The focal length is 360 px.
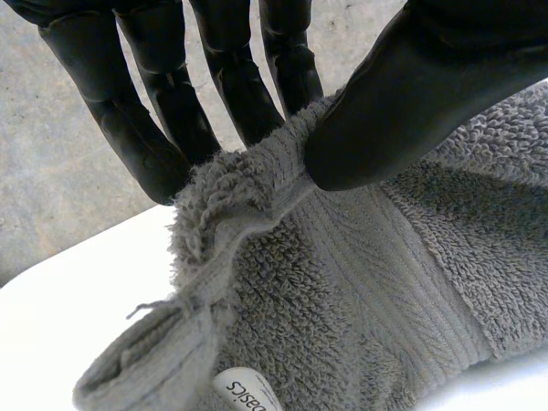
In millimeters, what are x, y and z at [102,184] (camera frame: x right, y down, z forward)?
(-272, -33, 564)

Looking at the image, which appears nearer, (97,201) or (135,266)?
(135,266)

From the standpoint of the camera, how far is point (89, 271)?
462 mm

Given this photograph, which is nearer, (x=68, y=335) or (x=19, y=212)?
(x=68, y=335)

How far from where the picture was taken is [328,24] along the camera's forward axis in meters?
0.60

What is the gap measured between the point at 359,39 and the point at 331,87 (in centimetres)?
9.5

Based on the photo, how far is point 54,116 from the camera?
0.52m

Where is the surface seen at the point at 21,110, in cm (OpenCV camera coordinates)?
(-35.8, -13.6, 50.0)

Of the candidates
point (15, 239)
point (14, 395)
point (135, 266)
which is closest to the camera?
point (14, 395)

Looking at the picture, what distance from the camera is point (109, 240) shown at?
53.5cm

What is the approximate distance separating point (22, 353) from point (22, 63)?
38.1 cm

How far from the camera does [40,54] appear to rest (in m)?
0.49

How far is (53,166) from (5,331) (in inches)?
9.55

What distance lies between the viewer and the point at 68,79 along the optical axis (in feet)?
1.66

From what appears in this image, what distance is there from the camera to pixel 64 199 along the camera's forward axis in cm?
55.3

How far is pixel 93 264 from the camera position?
479 mm

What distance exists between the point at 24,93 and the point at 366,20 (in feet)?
1.81
